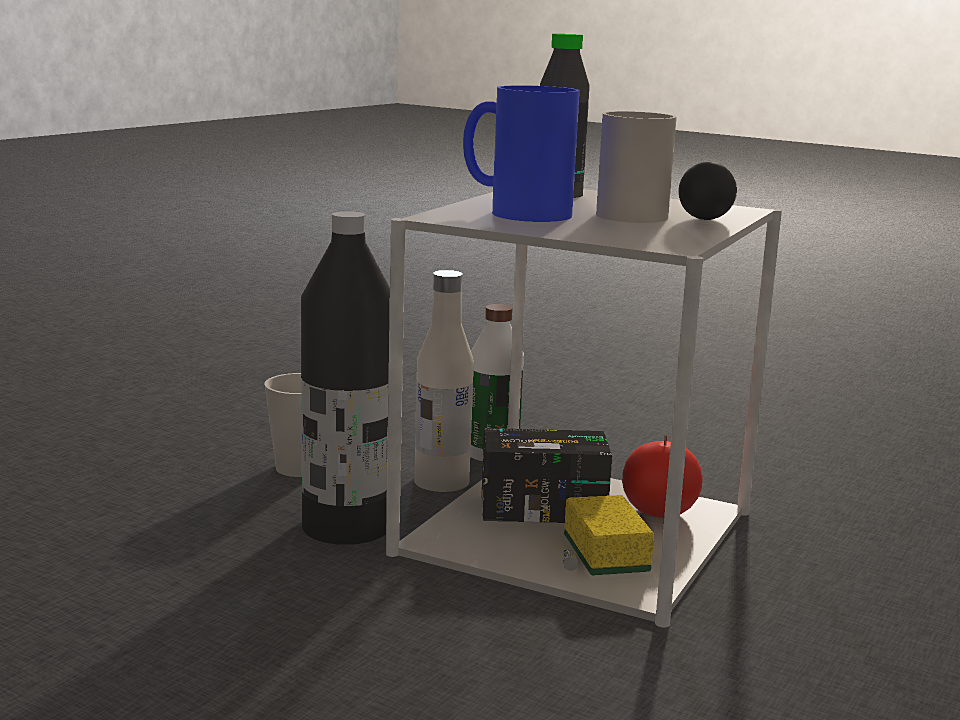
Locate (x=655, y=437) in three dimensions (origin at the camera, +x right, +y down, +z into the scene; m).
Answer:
(0.213, 0.094, 1.485)

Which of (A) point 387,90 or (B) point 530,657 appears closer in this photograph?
(B) point 530,657

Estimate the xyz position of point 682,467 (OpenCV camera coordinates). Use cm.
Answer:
(16.5, 8.8, 99.7)

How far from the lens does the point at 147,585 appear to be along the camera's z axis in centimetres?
107.6

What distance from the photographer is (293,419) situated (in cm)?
129.8

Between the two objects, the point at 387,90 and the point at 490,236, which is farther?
the point at 387,90

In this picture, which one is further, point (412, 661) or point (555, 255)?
point (555, 255)

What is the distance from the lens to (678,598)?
108.1 cm

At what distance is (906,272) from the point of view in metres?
2.461

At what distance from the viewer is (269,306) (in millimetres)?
2019

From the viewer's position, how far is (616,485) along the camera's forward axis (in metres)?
1.315

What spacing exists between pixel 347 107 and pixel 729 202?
14.581 feet

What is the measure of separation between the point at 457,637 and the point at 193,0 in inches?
155.34

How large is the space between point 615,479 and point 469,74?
432.2cm

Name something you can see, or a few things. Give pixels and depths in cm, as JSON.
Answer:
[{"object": "mug", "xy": [635, 166], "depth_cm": 107.5}]

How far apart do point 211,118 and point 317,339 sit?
377.4 centimetres

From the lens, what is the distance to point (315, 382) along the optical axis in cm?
113.1

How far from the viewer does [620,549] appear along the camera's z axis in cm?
110.6
